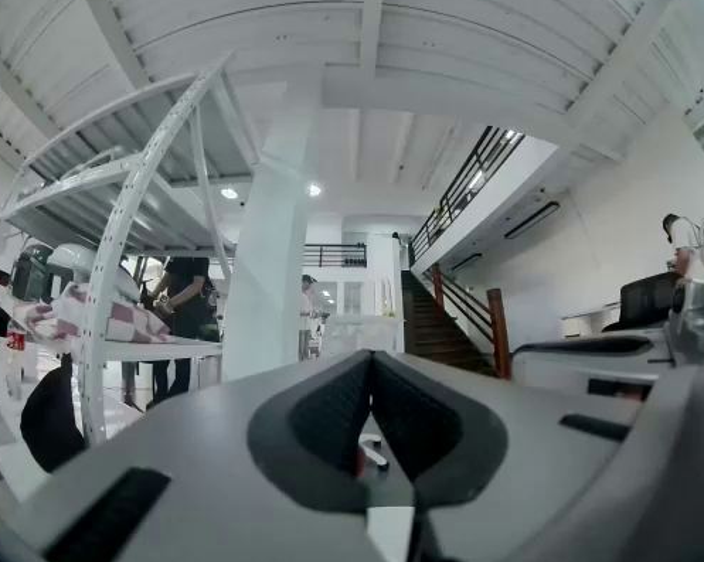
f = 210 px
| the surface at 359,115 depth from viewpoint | 3.56 meters |
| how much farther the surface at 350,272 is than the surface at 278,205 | 5.26 meters |
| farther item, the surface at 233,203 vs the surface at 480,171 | The surface at 233,203 |
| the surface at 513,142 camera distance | 2.02 meters |
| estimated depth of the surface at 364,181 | 5.87 meters |
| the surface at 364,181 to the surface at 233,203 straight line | 3.68 meters |
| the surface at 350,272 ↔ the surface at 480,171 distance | 4.14 meters |
